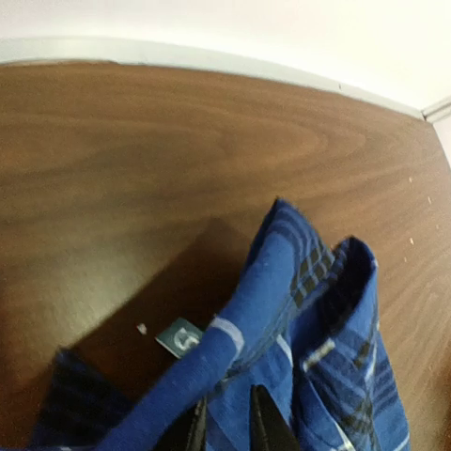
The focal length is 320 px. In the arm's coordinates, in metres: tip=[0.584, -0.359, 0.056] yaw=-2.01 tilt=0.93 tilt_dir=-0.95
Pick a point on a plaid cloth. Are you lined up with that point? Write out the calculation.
Plaid cloth: at (295, 333)
Where the gripper would land if it went straight down: (177, 385)
Error right in the picture ≈ 0.050 m
Error up in the picture ≈ 0.023 m
Picture right, in the arm's axes = (cos(yaw), sin(yaw)) = (cos(-2.01), sin(-2.01)) = (-0.425, -0.905)
Picture up, in the arm's axes = (-sin(yaw), cos(yaw)) = (0.905, -0.425)
Move = error right × picture right + error up × picture up = 0.050 × (-0.425, -0.905) + 0.023 × (0.905, -0.425) = (0.000, -0.055) m
Target = tip + move = (0.584, -0.359) + (0.000, -0.055) = (0.584, -0.414) m
Length of the move = √(0.000² + (-0.055)²) = 0.055 m
Lined up (within 0.02 m)? 0.055 ≥ 0.02, so no
